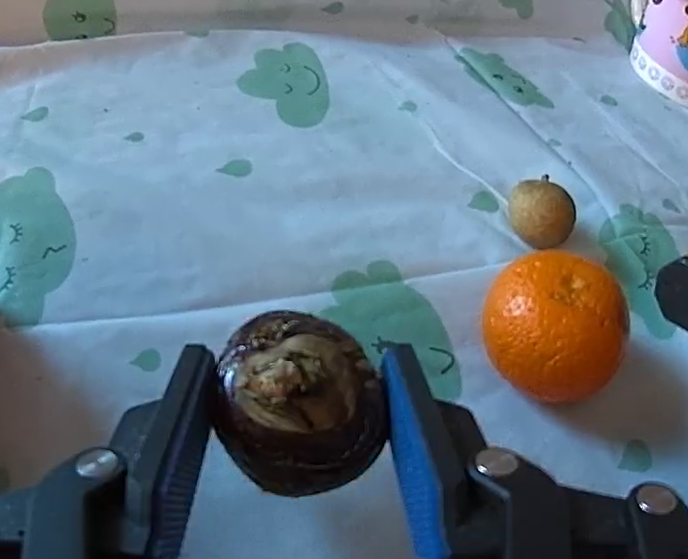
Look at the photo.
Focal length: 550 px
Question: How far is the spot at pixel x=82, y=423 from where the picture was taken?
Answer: about 132 mm

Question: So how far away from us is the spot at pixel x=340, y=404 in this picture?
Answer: about 105 mm

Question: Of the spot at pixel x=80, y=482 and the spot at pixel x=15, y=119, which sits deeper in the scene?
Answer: the spot at pixel x=15, y=119

